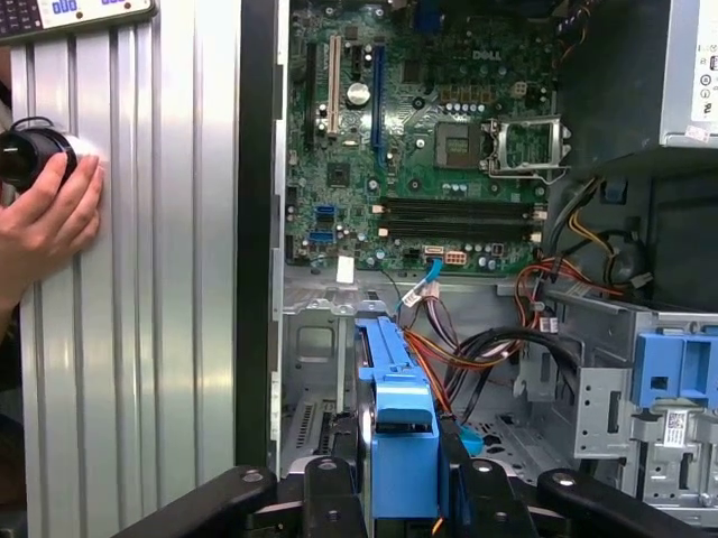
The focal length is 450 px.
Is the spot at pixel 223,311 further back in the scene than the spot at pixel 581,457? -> Yes
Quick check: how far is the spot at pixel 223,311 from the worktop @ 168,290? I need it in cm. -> About 6cm.
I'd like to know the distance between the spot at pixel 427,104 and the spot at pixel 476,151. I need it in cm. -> Roughly 6cm.
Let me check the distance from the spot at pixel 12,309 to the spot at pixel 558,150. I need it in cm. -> Somewhere around 54cm.
